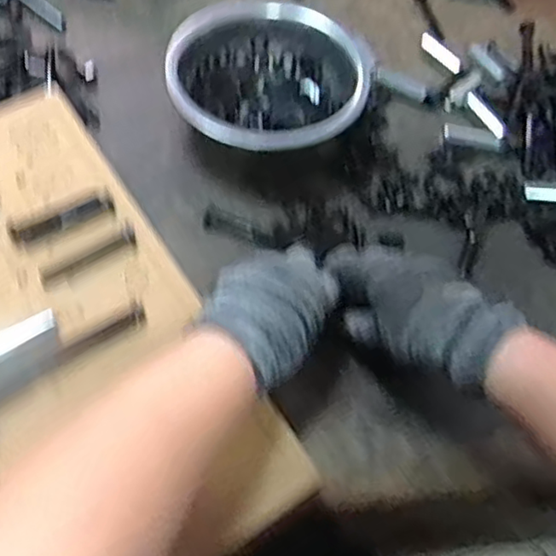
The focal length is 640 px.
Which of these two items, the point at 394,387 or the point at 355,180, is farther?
the point at 355,180

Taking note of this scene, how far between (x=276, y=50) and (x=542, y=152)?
26.5cm

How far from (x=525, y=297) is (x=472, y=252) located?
4.9 cm

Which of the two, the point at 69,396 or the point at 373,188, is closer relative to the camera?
the point at 69,396

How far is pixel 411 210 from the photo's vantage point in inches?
22.70

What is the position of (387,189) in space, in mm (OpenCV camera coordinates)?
(93, -80, 583)

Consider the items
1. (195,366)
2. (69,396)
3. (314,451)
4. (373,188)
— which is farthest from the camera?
(373,188)

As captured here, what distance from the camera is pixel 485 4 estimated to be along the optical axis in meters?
0.752

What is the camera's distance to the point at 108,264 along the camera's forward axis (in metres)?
0.475

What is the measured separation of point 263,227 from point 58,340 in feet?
0.634

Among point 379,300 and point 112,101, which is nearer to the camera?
point 379,300

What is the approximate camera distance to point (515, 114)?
0.649 meters

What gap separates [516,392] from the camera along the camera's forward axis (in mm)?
416

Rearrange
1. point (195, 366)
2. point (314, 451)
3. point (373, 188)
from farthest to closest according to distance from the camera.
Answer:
point (373, 188), point (314, 451), point (195, 366)

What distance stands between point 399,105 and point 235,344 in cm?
35.8

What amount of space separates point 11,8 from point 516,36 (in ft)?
1.841

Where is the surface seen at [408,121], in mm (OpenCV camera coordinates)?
(125, -154, 635)

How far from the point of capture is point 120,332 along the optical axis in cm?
45.3

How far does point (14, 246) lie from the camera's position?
46.5 cm

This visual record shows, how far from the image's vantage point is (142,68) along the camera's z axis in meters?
0.616

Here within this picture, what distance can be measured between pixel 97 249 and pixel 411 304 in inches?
8.83

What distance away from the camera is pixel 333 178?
579 mm

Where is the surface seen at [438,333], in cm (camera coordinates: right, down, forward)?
(9.4, 2.9, 43.1)
